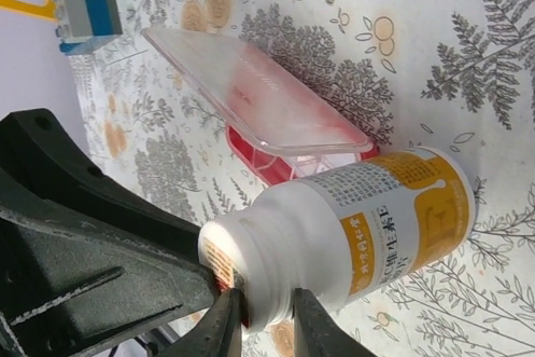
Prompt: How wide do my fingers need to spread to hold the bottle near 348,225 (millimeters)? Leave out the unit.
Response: 46

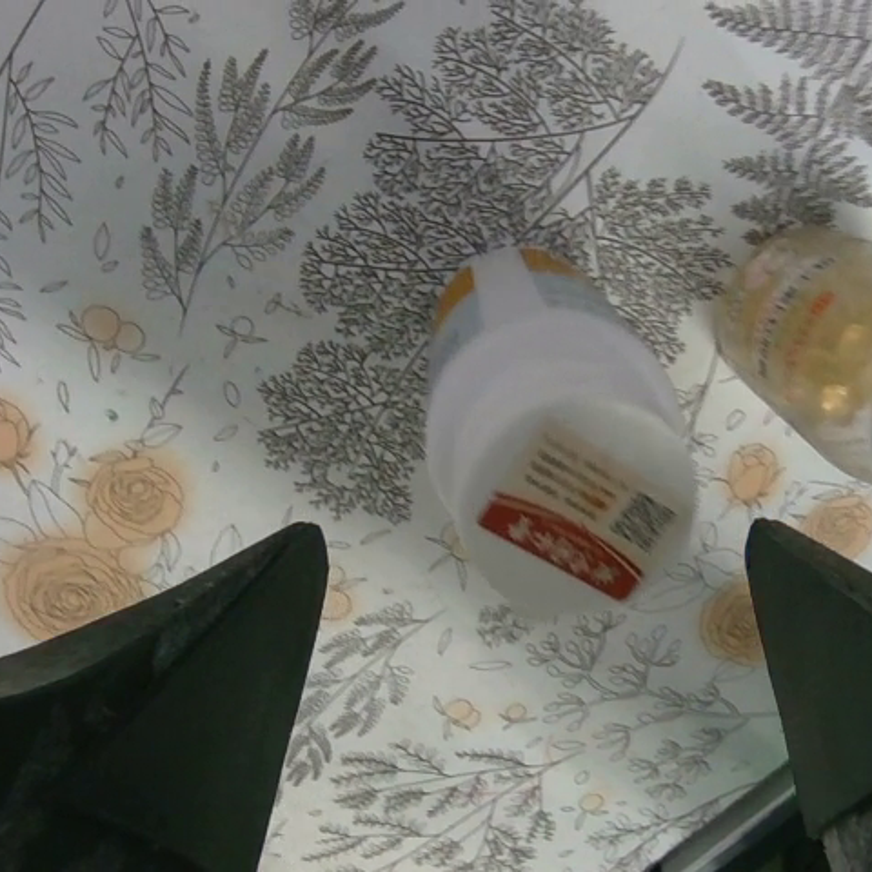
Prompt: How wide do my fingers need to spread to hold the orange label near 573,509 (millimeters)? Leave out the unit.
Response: 20

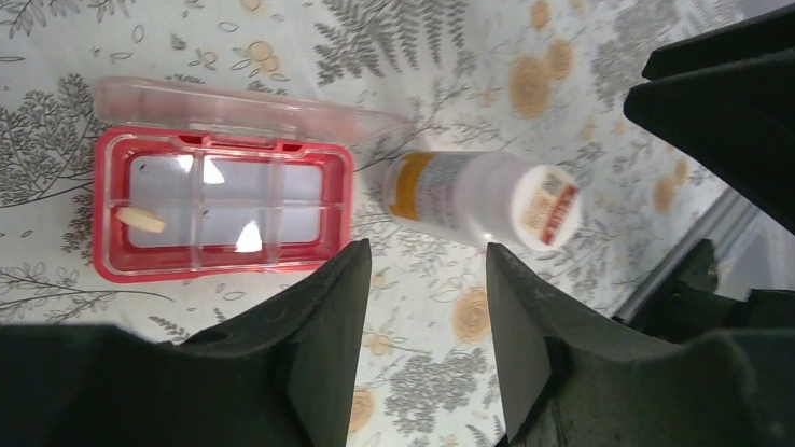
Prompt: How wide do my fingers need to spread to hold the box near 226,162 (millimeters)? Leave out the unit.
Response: 113

